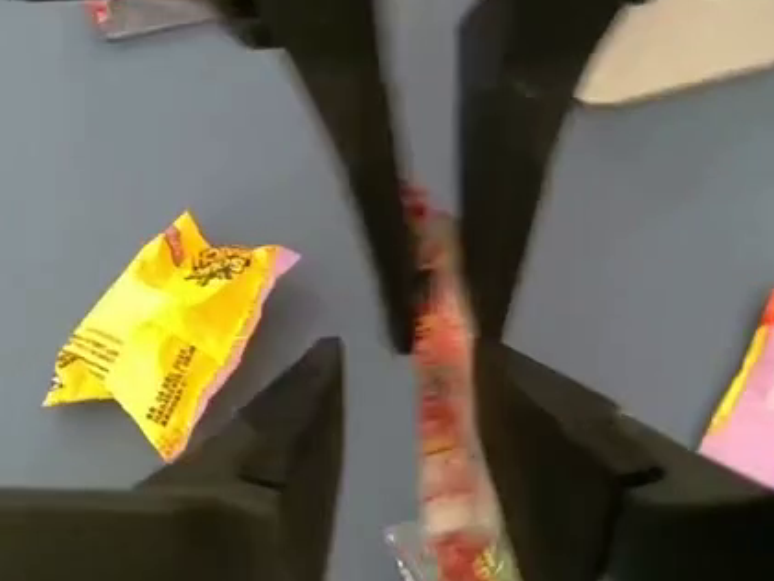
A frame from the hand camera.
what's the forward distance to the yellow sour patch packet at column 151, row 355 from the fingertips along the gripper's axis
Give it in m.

0.058 meters

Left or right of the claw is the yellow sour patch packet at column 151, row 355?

left

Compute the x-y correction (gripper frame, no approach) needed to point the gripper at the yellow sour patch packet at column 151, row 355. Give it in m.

left: 0.069 meters, down: 0.027 meters

